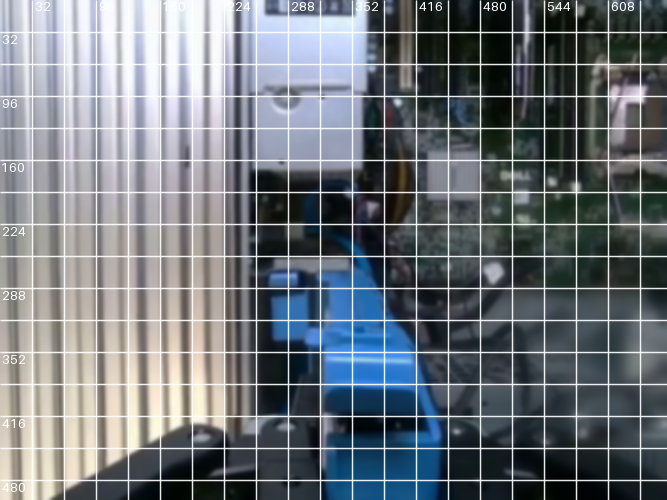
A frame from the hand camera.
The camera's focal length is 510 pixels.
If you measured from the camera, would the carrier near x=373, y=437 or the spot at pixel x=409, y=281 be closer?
The carrier near x=373, y=437.
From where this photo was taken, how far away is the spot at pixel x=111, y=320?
~0.450 metres.
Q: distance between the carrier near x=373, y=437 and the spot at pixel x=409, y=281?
~0.330 metres.
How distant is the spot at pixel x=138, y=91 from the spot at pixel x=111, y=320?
~0.209 metres.
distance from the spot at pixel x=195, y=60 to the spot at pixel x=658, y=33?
~0.394 metres.
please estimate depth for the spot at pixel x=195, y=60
~0.442 metres.
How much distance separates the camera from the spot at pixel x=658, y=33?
~0.420 metres.
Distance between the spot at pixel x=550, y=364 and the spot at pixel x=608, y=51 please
~0.263 metres.
